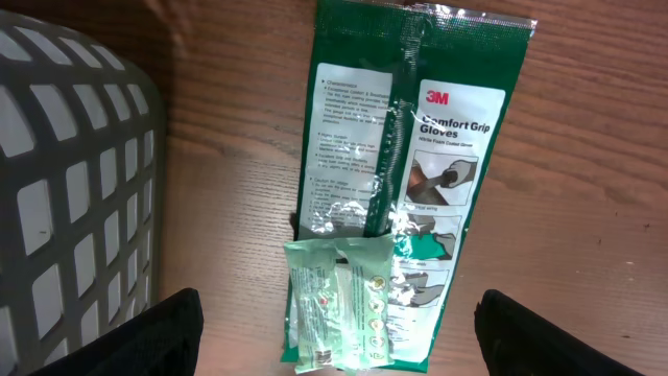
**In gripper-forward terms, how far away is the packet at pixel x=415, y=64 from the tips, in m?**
0.167

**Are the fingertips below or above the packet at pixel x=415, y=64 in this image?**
below

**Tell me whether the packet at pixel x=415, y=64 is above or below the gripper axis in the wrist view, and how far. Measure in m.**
0.048 up

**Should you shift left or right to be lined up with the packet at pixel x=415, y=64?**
right

